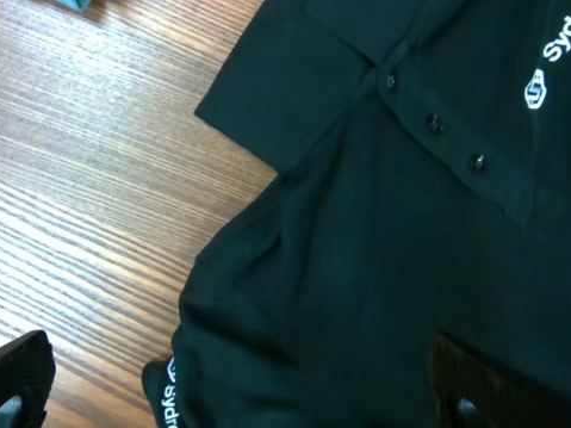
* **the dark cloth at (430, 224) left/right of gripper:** right
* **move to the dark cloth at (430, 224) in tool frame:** 12.0 cm to the right, 4.1 cm down, 14.7 cm forward
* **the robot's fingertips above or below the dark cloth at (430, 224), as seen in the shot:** below
